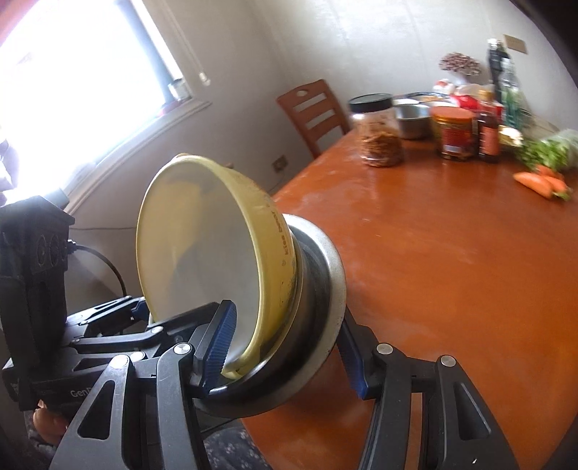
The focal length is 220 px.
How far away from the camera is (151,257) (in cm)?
13.6

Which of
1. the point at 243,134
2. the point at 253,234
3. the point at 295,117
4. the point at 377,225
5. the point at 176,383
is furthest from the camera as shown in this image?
the point at 243,134

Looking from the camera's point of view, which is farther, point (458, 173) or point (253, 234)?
point (458, 173)

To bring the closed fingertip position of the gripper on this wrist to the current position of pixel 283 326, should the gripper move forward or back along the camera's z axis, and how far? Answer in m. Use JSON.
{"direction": "back", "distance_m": 0.035}

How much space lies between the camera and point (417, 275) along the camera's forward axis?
220mm

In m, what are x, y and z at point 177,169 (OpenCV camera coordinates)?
(-0.060, -0.043, 0.109)

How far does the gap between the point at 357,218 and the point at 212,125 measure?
3.095 ft

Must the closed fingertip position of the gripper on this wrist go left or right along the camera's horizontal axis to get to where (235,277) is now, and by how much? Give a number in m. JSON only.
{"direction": "left", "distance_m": 0.034}

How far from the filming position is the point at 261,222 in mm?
86

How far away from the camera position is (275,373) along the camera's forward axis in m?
0.094

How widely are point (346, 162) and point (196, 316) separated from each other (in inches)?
17.58

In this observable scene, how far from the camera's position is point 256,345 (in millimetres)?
89

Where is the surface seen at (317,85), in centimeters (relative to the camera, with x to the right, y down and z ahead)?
(18.9, -93.5, 103.0)

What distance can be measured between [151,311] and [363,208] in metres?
0.313

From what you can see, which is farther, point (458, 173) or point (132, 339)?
point (458, 173)

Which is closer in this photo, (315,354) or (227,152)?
(315,354)

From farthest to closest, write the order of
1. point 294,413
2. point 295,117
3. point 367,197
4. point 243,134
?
1. point 243,134
2. point 295,117
3. point 367,197
4. point 294,413

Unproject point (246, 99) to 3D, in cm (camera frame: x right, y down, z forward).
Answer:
(-20.9, -80.1, 101.1)

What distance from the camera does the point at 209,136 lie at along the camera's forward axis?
0.942 metres

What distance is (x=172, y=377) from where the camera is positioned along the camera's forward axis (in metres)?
0.058

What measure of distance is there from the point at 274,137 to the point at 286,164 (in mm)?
196

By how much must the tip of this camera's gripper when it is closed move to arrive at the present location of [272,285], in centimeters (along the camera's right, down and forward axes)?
(-0.6, -2.2, -4.3)

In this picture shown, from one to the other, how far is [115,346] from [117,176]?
2.987ft

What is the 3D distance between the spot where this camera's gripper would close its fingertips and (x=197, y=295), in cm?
6.9

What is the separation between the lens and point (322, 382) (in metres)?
0.182

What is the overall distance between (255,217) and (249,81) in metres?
1.289

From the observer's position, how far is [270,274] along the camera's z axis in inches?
3.34
